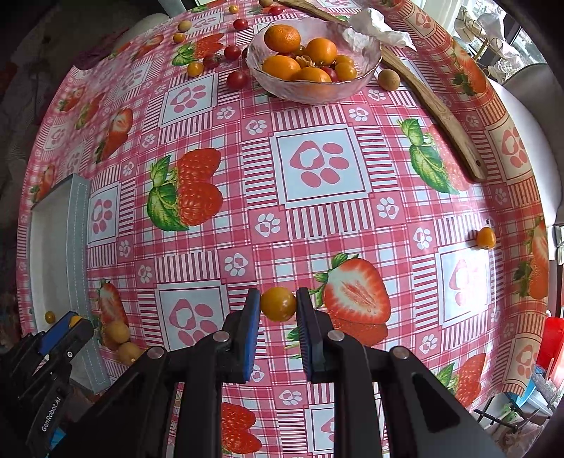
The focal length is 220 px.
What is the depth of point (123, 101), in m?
0.22
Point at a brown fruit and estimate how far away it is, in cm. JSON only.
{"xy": [116, 329], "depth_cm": 16.0}
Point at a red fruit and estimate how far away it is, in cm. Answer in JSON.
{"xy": [355, 295], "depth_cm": 15.3}
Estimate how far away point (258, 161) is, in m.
0.17
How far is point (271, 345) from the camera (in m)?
0.16
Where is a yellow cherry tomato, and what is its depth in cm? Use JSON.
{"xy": [277, 301], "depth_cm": 11.0}
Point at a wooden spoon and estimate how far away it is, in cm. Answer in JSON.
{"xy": [431, 102], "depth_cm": 15.0}
